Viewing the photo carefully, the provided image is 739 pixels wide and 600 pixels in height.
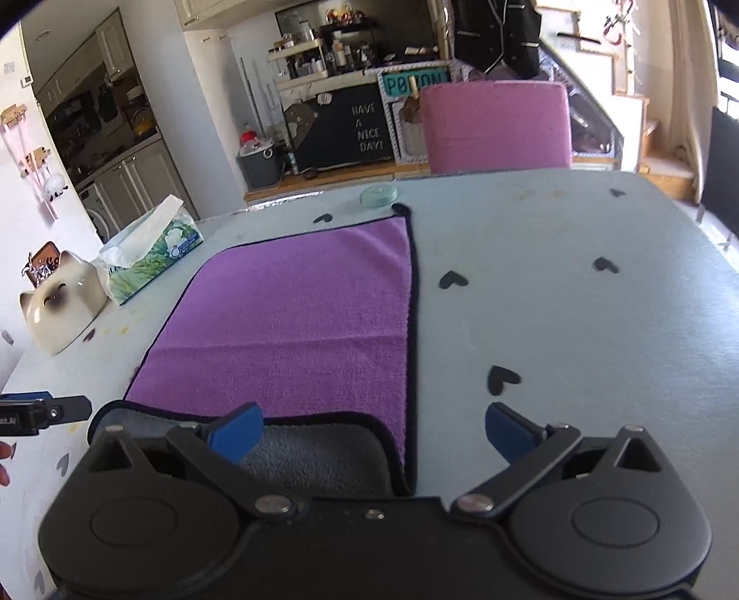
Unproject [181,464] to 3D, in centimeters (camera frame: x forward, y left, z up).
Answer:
(7.4, 5.1, -3.8)

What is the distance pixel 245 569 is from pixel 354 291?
286 millimetres

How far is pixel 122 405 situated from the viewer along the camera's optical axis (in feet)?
0.81

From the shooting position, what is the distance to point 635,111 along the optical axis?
1.29 meters

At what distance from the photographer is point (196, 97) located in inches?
60.20

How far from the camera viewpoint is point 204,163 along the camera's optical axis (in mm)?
1868

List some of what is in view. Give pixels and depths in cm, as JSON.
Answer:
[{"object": "small round lid", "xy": [378, 195], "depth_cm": 44.1}, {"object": "towel", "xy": [295, 318], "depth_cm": 30.8}, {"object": "pink chair", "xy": [497, 127], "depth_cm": 138.8}]

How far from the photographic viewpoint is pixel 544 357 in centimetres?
22.9

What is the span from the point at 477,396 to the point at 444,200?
291mm

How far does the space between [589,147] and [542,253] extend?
6.308 ft

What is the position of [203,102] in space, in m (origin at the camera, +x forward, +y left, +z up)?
(1.563, 1.034, 1.307)

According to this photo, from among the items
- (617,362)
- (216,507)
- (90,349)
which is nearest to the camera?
(216,507)

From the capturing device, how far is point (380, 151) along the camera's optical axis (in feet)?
6.04

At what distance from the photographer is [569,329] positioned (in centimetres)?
24.1

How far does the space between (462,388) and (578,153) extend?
6.813ft

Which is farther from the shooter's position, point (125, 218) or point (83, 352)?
point (125, 218)

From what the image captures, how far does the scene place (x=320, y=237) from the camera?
0.40 metres

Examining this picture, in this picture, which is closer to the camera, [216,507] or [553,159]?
[216,507]
